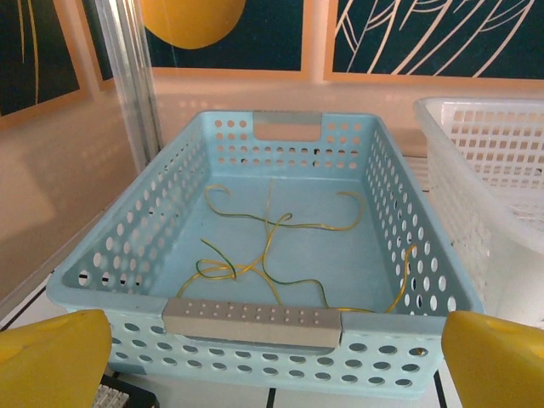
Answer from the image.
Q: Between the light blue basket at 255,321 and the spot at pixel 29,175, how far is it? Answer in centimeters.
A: roughly 32.3 cm
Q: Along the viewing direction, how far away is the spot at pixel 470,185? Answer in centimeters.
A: roughly 20.1 cm
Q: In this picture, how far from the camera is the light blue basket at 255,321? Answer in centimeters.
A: roughly 14.7 cm
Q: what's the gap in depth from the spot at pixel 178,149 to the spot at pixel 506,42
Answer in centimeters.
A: roughly 6.5 cm
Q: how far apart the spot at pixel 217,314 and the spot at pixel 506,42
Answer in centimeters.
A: roughly 45.3 cm
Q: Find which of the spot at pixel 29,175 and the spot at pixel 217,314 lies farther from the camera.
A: the spot at pixel 29,175
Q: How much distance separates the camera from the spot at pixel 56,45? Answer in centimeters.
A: roughly 36.4 cm
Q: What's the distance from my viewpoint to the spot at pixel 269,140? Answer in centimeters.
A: roughly 40.1 cm
